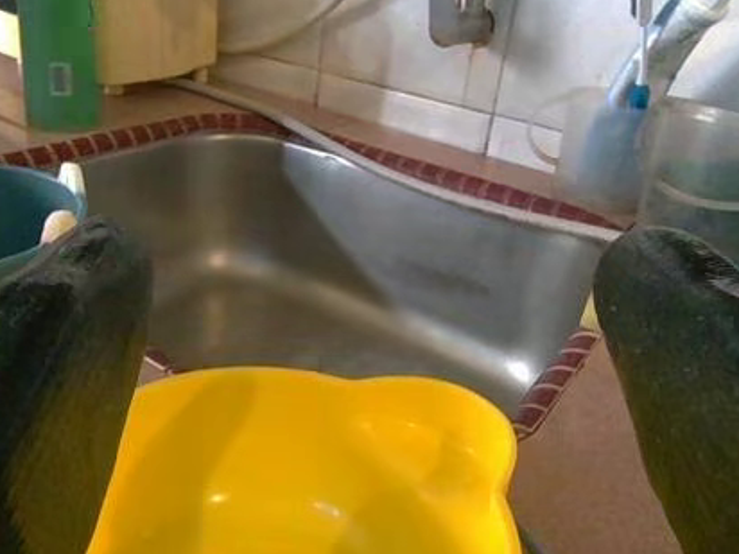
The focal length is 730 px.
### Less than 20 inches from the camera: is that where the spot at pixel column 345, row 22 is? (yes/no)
no

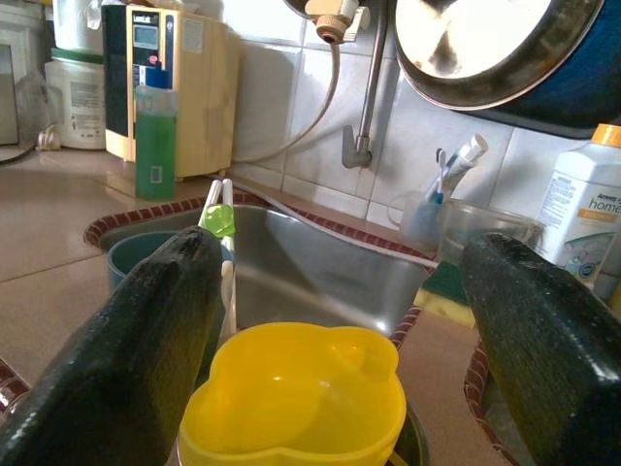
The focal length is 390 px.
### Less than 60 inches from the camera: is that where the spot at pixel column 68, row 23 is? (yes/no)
yes

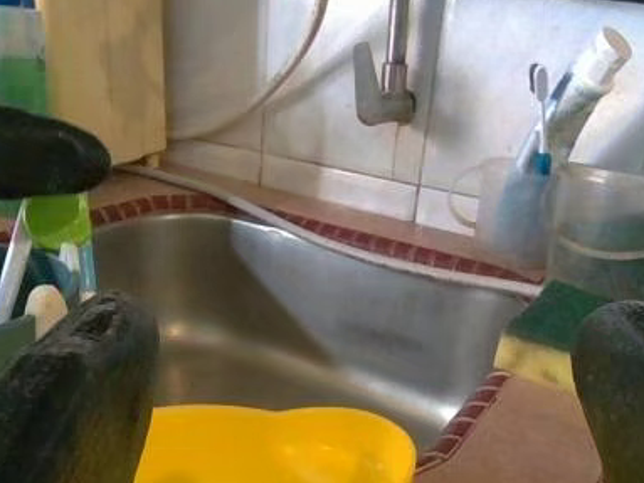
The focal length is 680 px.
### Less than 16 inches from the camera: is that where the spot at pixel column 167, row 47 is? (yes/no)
no

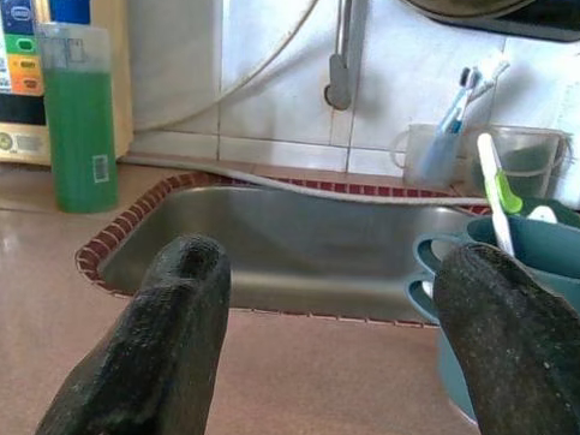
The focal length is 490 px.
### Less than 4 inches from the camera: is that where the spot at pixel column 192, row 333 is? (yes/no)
yes

